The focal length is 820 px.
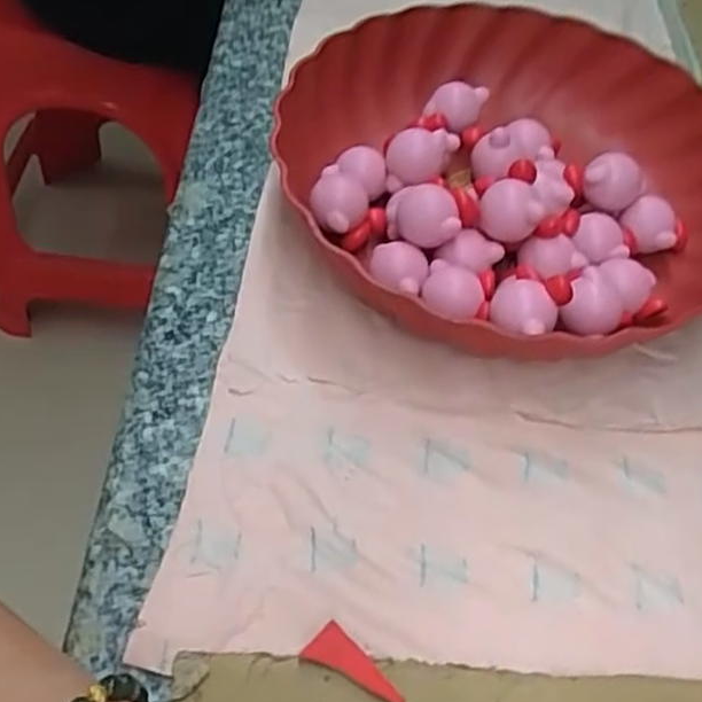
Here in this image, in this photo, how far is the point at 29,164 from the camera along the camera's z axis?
1.542 metres

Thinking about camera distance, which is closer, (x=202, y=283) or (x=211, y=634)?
(x=211, y=634)

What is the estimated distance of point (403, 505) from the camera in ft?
1.110

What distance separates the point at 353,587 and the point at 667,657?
0.123 m

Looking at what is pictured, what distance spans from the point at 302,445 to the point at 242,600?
0.073 meters

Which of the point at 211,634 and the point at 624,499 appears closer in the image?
the point at 211,634

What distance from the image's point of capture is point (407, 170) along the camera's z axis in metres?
0.423

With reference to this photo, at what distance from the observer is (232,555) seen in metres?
0.318

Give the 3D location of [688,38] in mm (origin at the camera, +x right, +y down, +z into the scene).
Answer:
(231, -213, 564)

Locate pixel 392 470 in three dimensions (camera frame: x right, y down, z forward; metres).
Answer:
(0.018, 0.051, 0.348)

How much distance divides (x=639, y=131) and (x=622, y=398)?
0.627 ft

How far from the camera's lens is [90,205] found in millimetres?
1571

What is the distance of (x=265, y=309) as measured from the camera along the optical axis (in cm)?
40.1

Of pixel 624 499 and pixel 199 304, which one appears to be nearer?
pixel 624 499

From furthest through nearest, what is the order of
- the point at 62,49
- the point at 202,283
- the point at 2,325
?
the point at 2,325
the point at 62,49
the point at 202,283

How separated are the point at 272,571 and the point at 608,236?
0.235m

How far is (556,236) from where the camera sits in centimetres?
40.2

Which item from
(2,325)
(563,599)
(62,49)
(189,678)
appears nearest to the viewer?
(189,678)

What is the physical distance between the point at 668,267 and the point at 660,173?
0.064m

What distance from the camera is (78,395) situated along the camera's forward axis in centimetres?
135.1

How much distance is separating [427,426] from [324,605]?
0.095 m

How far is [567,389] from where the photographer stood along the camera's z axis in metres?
0.381

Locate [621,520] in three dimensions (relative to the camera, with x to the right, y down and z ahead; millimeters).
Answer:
(115, 72, 344)
